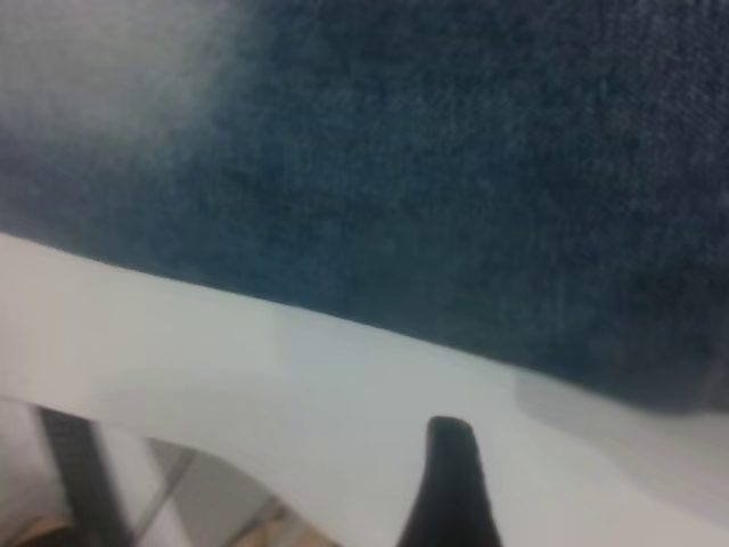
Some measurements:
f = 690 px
Pick the nearer of the spot at pixel (x=492, y=98) and the spot at pixel (x=311, y=416).
=> spot at pixel (x=492, y=98)
Work out how far the spot at pixel (x=247, y=22) is from the camera's viewpoint. I need it in cm. Leave out the unit.
=> 16.6
From the camera, how far is the spot at pixel (x=513, y=158)? I need it in cm. Leave out the unit.
=> 14.1
Checking: how far is the spot at pixel (x=492, y=98) from the spot at pixel (x=513, y=158)? I need it in cm. Leave out the unit.
=> 1.3
